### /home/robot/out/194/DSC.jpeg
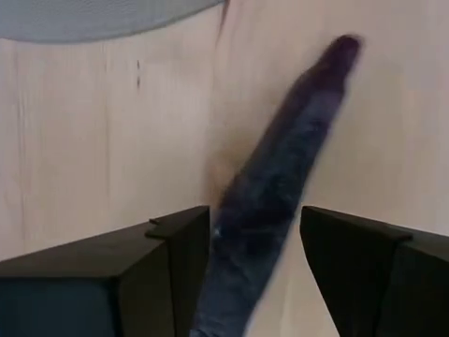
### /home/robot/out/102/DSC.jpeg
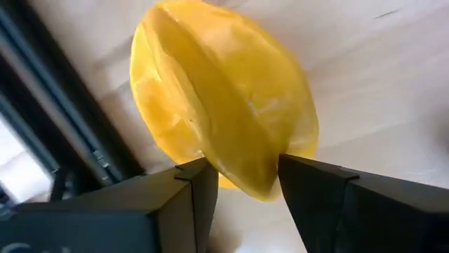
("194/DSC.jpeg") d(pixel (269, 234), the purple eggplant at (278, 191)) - 2.3 centimeters.
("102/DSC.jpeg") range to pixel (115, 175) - 19.0 centimeters.
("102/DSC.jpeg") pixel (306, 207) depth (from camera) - 8.5 centimeters.
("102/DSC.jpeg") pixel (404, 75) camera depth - 13.3 centimeters.
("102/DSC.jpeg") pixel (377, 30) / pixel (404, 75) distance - 3.1 centimeters.
